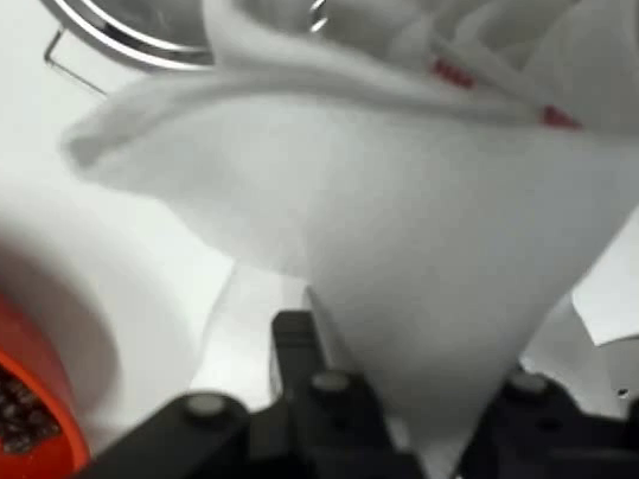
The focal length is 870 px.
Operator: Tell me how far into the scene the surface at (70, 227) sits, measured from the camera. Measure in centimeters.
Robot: Roughly 33.5cm.
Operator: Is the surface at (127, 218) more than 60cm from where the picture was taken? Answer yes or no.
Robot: No.
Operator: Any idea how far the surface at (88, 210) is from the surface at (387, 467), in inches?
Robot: Roughly 9.9in.
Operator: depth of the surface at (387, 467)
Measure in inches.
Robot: Roughly 4.0in.
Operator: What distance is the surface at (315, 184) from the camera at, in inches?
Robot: Roughly 5.7in.
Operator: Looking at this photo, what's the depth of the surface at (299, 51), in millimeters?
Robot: Roughly 148mm.
